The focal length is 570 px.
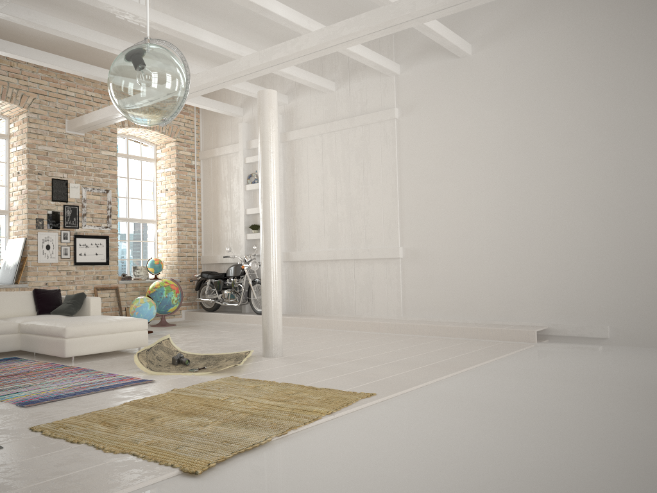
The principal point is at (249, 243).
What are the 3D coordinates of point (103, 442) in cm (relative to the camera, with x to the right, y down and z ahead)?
(-86, 117, 337)

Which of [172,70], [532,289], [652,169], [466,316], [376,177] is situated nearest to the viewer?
[172,70]

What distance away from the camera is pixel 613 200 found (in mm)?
7180

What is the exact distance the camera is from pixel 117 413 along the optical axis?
4061 mm

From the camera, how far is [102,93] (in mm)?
10562

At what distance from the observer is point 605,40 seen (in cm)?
727

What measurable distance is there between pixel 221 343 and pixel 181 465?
5.00 metres

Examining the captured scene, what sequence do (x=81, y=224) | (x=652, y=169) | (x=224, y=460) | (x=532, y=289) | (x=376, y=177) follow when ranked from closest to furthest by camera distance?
(x=224, y=460)
(x=652, y=169)
(x=532, y=289)
(x=376, y=177)
(x=81, y=224)

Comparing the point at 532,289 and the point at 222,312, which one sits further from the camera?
the point at 222,312

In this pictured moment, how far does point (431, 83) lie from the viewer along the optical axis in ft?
29.0

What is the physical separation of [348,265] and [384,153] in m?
1.96

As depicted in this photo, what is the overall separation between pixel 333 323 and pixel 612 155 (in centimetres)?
451

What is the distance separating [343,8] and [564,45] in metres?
3.01

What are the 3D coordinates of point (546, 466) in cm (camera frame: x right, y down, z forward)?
(151, 113, 291)

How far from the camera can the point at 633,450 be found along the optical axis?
3.14 metres

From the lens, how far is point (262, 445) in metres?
3.36

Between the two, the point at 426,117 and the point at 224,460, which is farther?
the point at 426,117

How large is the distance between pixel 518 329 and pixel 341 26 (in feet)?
14.4

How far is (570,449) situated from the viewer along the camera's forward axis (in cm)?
318

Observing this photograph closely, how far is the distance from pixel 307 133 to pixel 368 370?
5.74m

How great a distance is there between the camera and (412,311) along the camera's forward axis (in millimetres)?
8975

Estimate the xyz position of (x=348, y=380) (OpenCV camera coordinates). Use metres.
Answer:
(0.88, 1.23, 5.13)

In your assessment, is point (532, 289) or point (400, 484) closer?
point (400, 484)
